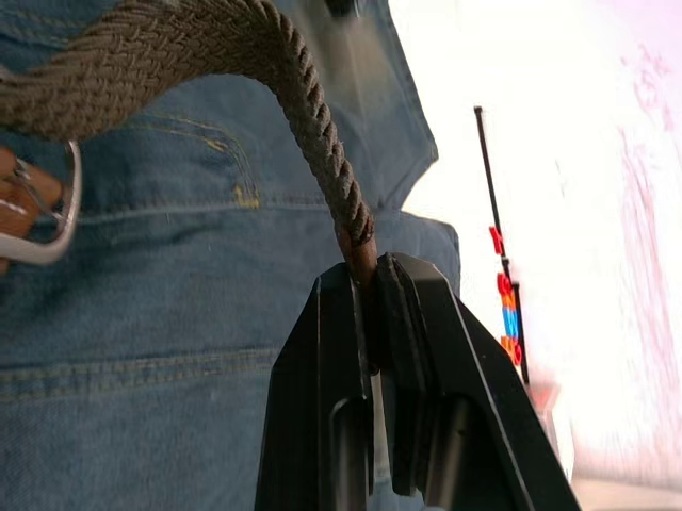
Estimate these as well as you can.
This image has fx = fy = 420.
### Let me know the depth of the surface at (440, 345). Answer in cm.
6.5

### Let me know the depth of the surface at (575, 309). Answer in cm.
68.1

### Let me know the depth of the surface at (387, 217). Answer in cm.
33.3

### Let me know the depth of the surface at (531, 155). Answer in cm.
68.1

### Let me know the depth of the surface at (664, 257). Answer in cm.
61.4

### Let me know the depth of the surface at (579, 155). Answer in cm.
64.8

